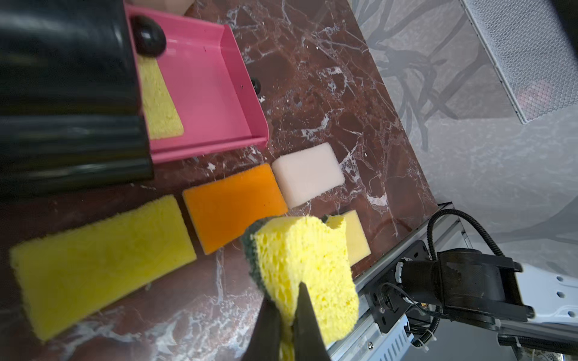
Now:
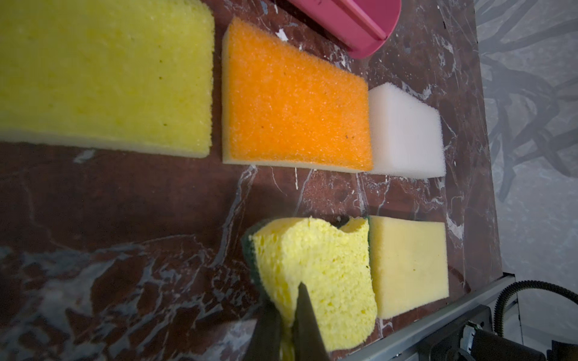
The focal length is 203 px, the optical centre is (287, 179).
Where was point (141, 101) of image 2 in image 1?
[162, 256]
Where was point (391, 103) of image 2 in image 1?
[287, 166]
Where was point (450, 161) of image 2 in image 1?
[360, 156]
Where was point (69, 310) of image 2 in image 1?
[168, 345]
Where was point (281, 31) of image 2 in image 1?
[209, 164]
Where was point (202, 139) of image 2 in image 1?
[191, 253]
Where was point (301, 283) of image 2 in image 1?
moved
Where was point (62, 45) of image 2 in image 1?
[129, 254]
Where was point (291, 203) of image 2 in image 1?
hidden
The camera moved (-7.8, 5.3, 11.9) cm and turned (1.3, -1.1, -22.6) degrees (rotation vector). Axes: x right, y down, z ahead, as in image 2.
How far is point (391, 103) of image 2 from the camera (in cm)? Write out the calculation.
Same point in image 1: (287, 166)
Lens distortion: small
Corrected for the turn = (287, 166) rotated by (-1.3, 1.1, 22.6) degrees = (295, 172)
Parallax in x = 295 - 391 = -96 px
Pixels from centre = 295 - 287 = 8 px
Depth = (focal length * move right - pixels from centre * move ahead) / parallax = (203 * (-7.8) - 8 * 11.9) / (-96) = (-1583.4 - 95.2) / (-96) = -1678.6 / (-96) = 17.5 cm
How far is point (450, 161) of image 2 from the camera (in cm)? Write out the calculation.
Same point in image 1: (360, 156)
Lens distortion: small
Corrected for the turn = (360, 156) rotated by (-1.3, 1.1, 22.6) degrees = (367, 191)
Parallax in x = 367 - 450 = -83 px
Pixels from centre = 367 - 287 = 80 px
Depth = (focal length * move right - pixels from centre * move ahead) / parallax = (203 * (-7.8) - 80 * 11.9) / (-83) = (-1583.4 - 952) / (-83) = -2535.4 / (-83) = 30.5 cm
